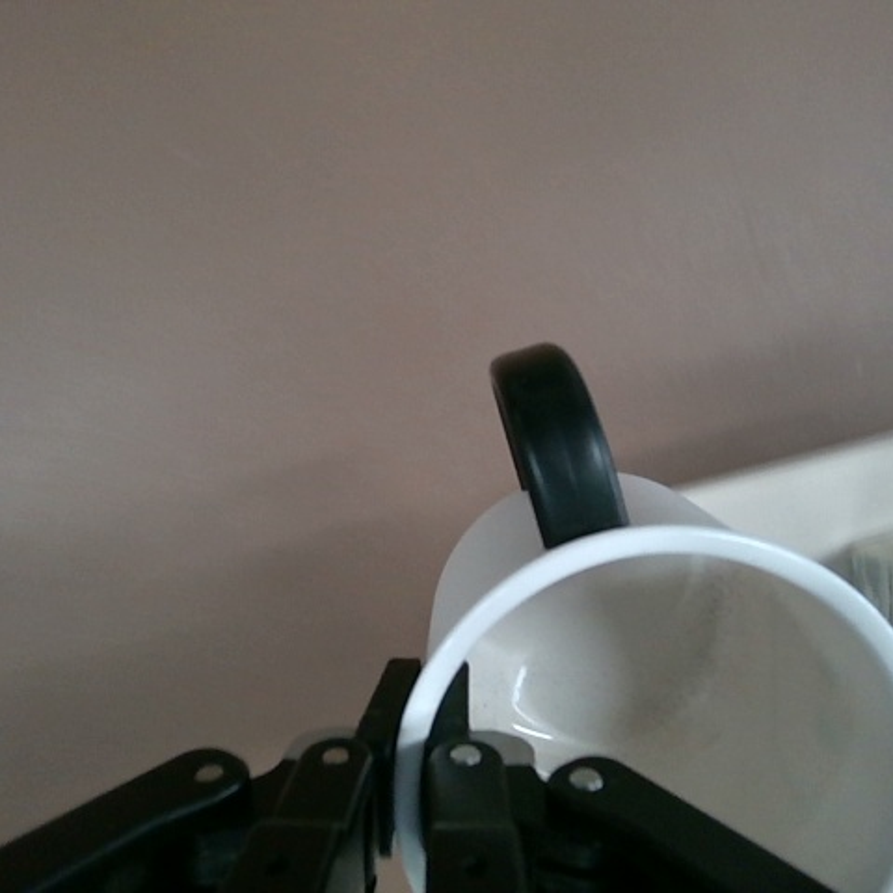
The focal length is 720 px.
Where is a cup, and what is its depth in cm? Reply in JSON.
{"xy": [657, 640], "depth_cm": 20.4}
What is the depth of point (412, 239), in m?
0.343
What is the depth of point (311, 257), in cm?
34.0
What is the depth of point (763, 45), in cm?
34.7
